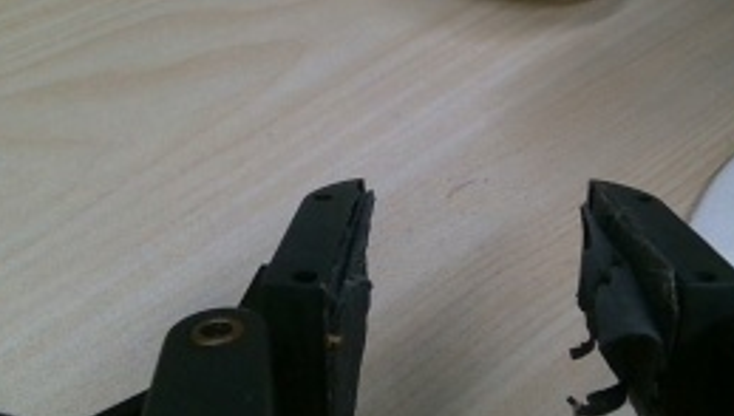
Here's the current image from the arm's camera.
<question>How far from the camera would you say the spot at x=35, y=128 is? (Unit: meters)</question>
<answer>0.153 m</answer>
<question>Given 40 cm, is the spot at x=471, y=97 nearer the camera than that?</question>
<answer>yes</answer>
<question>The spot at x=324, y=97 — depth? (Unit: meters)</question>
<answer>0.161 m</answer>
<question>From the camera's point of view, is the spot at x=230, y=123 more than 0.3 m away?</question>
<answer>no</answer>
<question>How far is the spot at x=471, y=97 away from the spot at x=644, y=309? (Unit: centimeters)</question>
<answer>9.8 cm</answer>
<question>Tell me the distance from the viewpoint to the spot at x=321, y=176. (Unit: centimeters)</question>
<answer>15.0 cm</answer>
